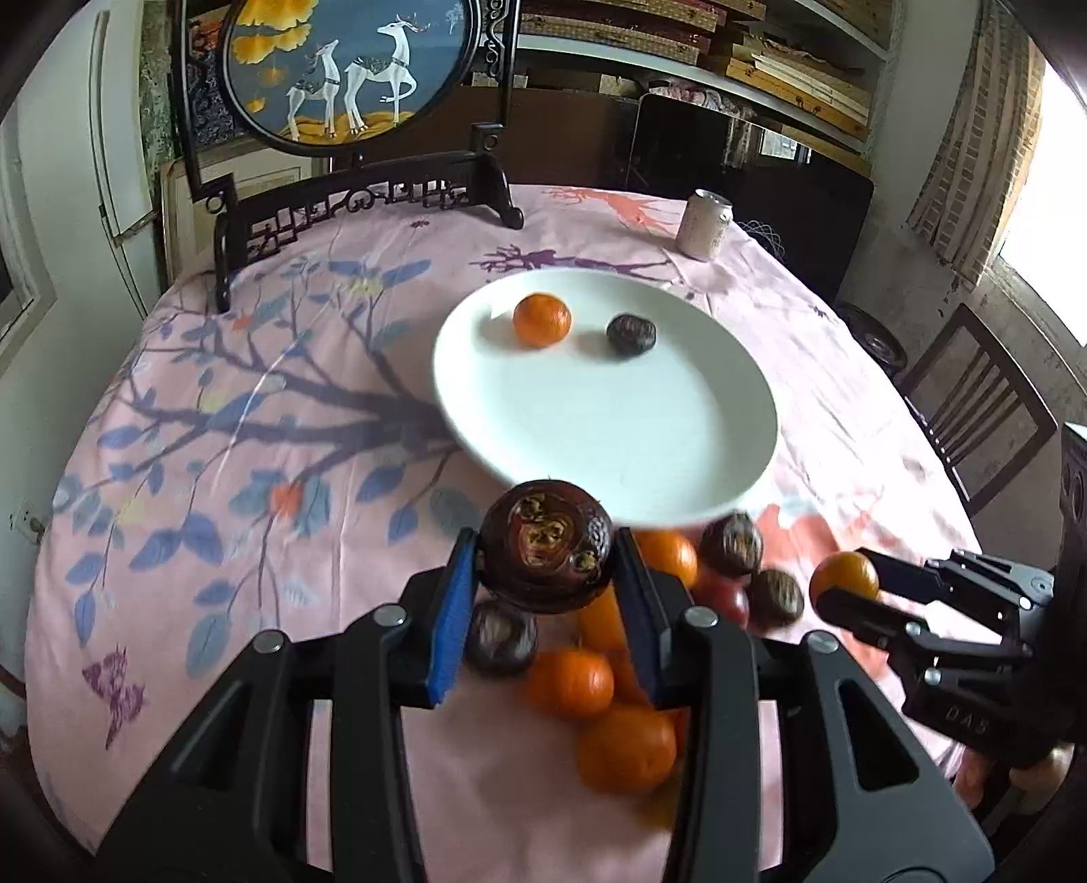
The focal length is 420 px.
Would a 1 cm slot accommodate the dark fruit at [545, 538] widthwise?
No.

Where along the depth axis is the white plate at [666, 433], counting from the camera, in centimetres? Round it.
28

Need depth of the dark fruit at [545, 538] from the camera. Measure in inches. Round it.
4

